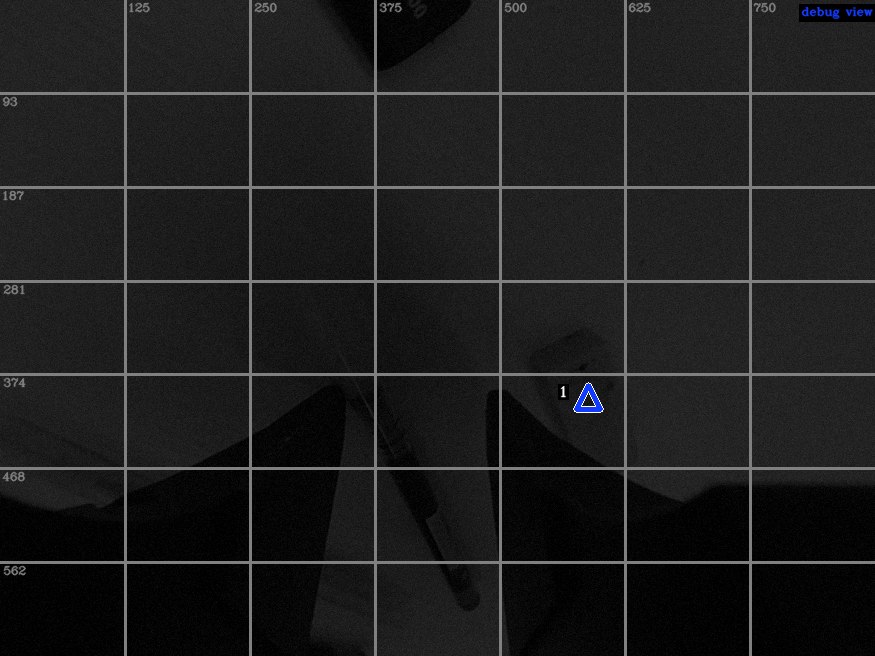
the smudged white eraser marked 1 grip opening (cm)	2.2
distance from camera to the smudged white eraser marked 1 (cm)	16.0
